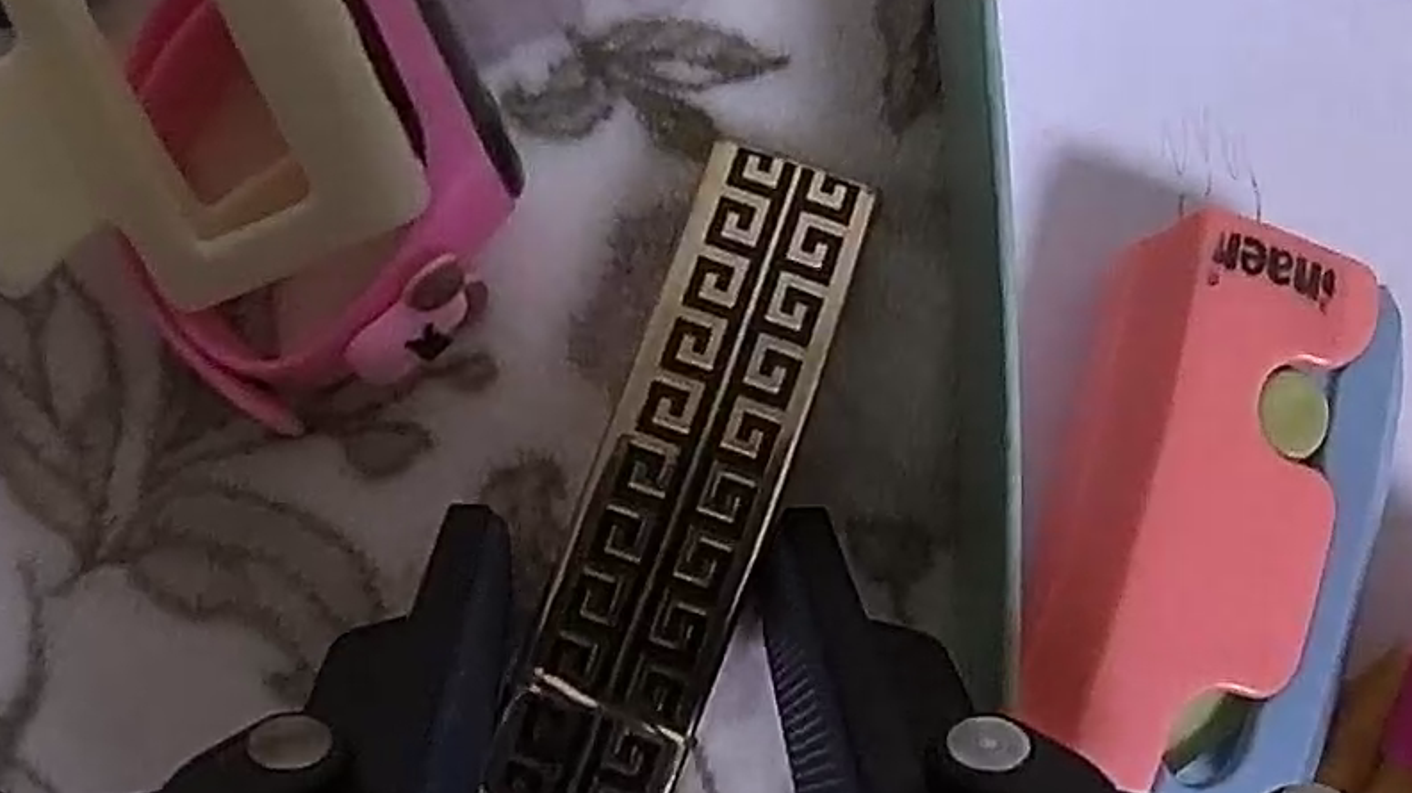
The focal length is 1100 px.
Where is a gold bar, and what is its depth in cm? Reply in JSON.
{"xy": [680, 501], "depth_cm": 11.6}
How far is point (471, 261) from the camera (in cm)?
13.2
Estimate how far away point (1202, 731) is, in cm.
9.7
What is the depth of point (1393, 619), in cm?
11.4
